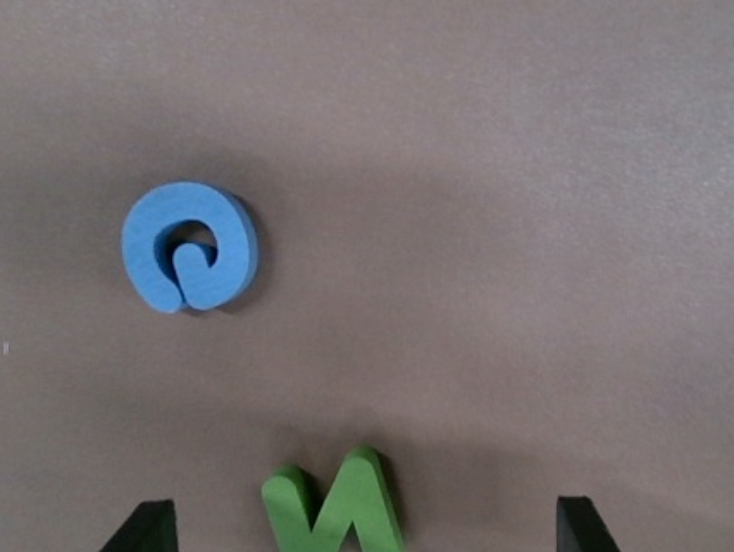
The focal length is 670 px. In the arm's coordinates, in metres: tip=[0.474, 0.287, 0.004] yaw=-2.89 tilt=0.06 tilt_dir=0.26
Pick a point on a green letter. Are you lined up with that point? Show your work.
Green letter: at (359, 501)
Spot straight below the gripper: (368, 507)
Offset right in the picture ~ -0.002 m
Offset up in the picture ~ 0.000 m
Picture right, in the arm's axes = (cos(yaw), sin(yaw)) = (cos(-2.89), sin(-2.89)) = (-0.969, -0.249)
Picture up, in the arm's axes = (-sin(yaw), cos(yaw)) = (0.249, -0.969)
Move = offset right * picture right + offset up * picture up = -0.002 * (-0.969, -0.249) + 0.000 * (0.249, -0.969) = (0.002, 0.000) m
Target = tip + move = (0.474, 0.287) + (0.002, 0.000) = (0.476, 0.287) m
Distance to move = sqrt(0.002**2 + 0.000**2) = 0.002 m
Lined up (within 0.02 m)? 0.002 < 0.02, so yes
